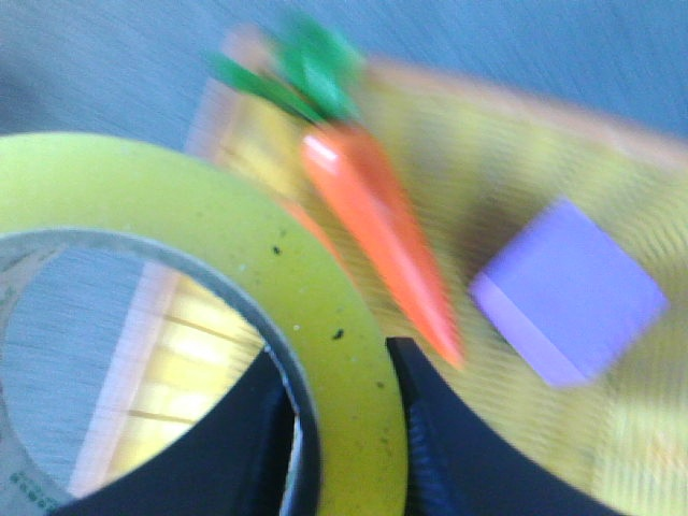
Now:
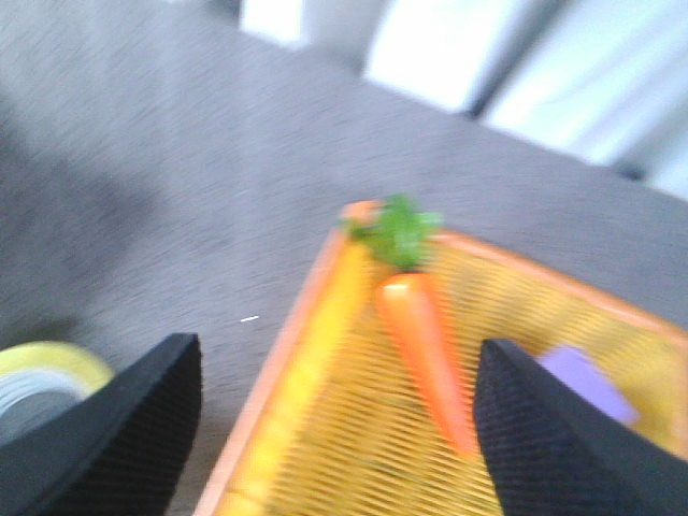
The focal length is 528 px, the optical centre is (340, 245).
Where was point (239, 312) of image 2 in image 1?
hidden
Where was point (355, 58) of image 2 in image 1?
out of view
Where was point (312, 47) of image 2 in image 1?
out of view
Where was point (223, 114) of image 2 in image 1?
out of view
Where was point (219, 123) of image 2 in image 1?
out of view
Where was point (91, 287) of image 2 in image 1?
hidden
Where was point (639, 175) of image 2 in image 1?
out of view
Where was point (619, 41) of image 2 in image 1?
out of view
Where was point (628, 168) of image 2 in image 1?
out of view
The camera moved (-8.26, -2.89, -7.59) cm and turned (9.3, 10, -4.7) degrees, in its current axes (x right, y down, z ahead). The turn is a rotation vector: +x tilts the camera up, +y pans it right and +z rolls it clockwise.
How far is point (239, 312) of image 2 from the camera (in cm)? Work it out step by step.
Same point in image 1: hidden, so can't triangulate
Estimated depth ≈ 41.2 cm
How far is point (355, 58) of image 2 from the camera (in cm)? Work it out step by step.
Same point in image 1: out of view, so can't triangulate
Estimated depth ≈ 54.0 cm
